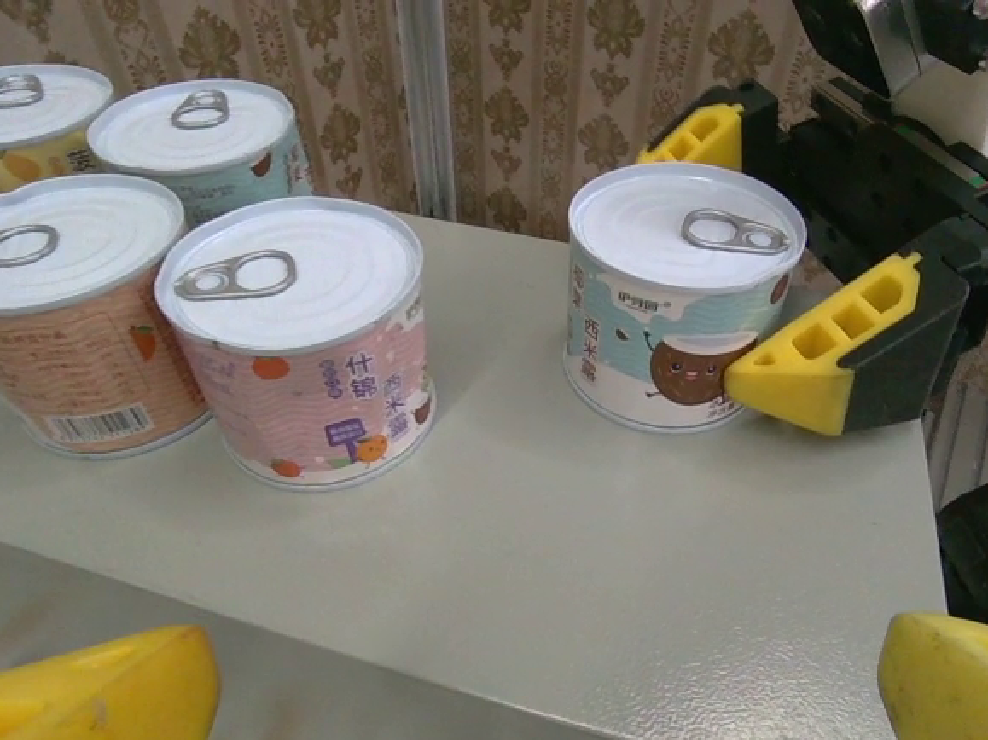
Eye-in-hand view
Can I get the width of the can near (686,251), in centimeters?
6.7
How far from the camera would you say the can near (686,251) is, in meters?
0.202
